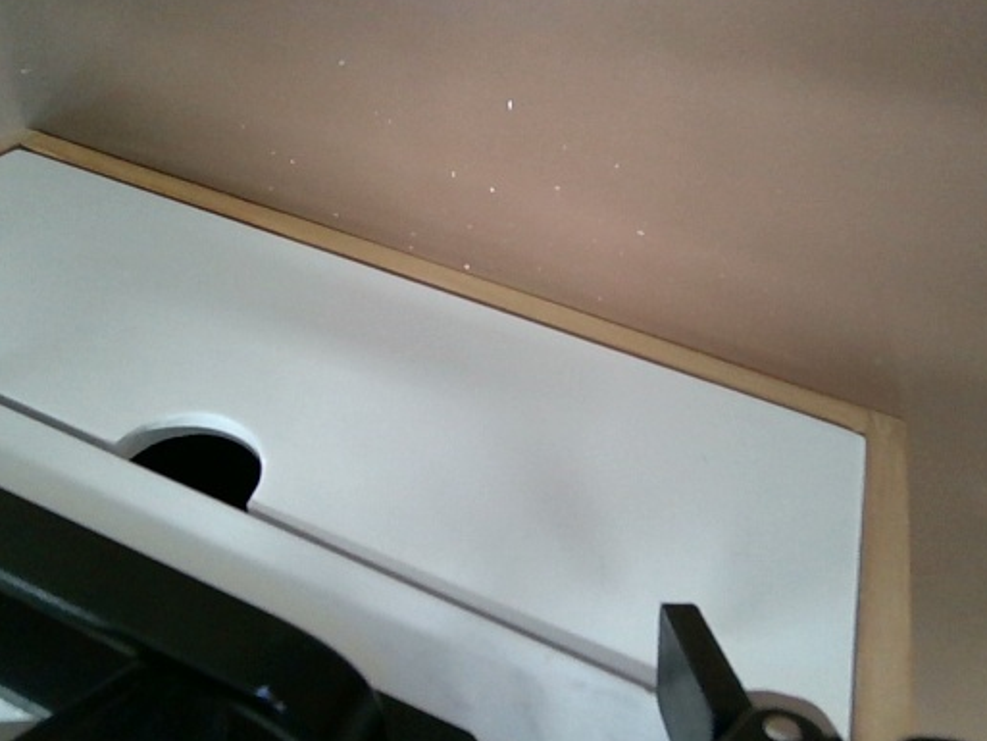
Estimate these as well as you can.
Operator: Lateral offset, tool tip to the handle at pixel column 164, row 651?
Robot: left: 4.5 cm
